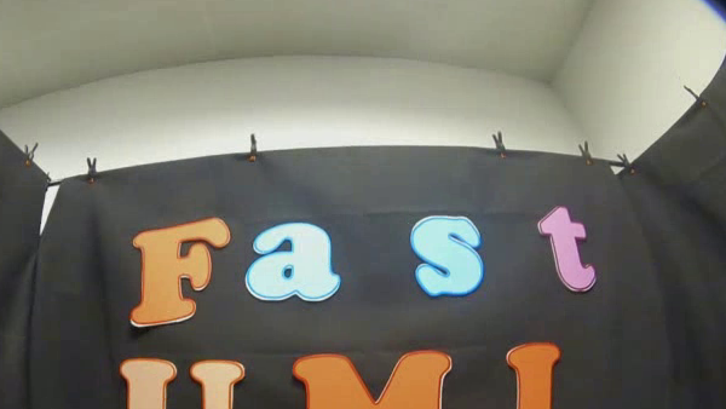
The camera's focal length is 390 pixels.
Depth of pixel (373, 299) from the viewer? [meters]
0.824 m

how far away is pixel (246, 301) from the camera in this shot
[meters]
0.797 m

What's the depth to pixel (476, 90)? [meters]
2.548 m

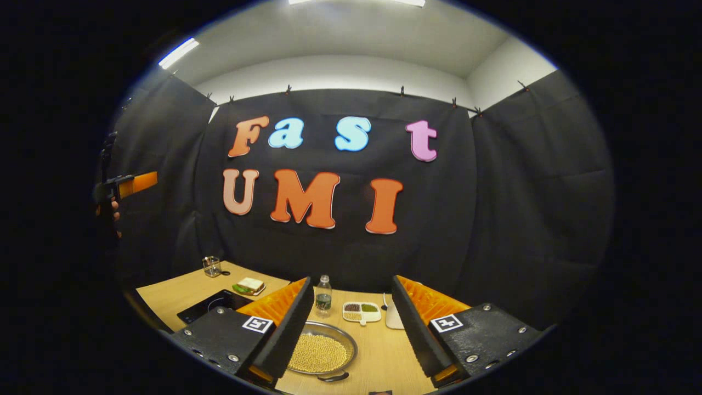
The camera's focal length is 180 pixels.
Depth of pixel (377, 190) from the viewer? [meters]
0.830 m

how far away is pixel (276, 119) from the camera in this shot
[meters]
0.878 m

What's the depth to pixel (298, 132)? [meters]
0.865 m

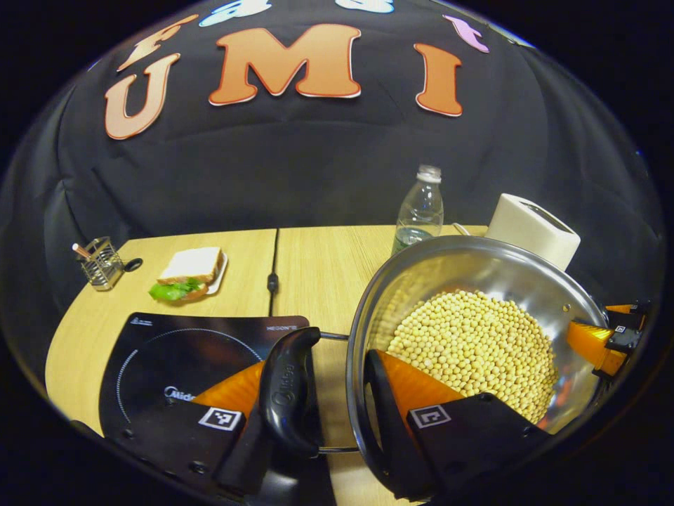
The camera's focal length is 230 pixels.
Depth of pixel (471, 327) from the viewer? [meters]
0.186 m

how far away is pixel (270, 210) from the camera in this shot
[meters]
0.522 m

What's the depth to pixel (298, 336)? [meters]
0.124 m

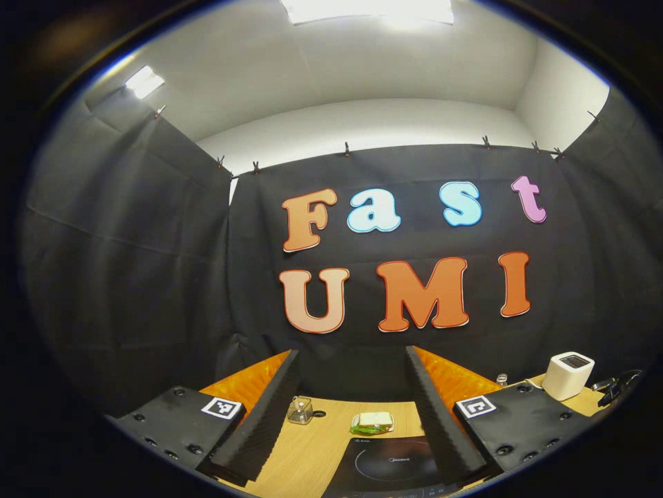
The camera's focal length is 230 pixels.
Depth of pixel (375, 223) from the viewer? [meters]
0.853 m

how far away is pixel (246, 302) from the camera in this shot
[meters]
0.911 m

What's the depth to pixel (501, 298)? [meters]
0.608 m

